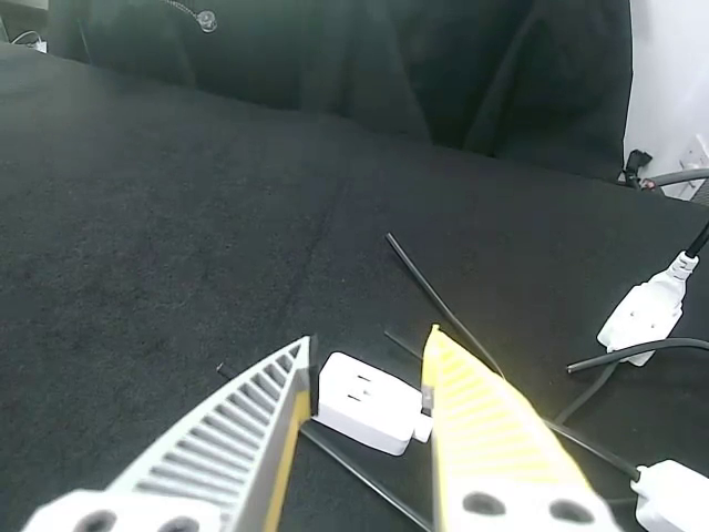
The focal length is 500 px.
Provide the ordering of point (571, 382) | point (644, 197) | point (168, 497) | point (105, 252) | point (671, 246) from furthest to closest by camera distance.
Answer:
point (644, 197) > point (671, 246) > point (105, 252) > point (571, 382) > point (168, 497)

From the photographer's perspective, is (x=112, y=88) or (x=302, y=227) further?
(x=112, y=88)

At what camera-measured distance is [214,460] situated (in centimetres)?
8.1

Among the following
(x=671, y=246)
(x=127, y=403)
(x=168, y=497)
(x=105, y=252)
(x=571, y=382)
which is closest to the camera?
(x=168, y=497)

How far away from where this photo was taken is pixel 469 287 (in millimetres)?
316

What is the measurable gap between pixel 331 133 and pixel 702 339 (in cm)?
30.4

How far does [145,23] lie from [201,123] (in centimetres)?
10.0

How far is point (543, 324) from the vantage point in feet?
0.991

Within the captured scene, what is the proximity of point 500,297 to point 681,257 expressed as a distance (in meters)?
0.098

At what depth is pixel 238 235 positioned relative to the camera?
1.060ft

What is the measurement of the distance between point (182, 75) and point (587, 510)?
0.463 meters

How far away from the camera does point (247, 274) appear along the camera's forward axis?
0.986ft

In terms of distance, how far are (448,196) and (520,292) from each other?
100mm

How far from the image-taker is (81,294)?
27.5cm

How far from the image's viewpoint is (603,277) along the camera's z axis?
1.113 feet

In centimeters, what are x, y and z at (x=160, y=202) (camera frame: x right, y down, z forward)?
(-12.2, -3.9, 33.7)

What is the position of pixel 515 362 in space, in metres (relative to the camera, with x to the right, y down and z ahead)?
(0.095, 0.056, 0.278)

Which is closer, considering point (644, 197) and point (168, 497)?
point (168, 497)

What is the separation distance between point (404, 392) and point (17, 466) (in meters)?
0.167

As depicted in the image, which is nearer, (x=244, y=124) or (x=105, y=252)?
(x=105, y=252)

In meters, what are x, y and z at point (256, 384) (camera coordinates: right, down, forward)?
(-0.018, 0.026, 0.104)

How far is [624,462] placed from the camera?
243 millimetres

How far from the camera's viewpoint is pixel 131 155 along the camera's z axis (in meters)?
0.370
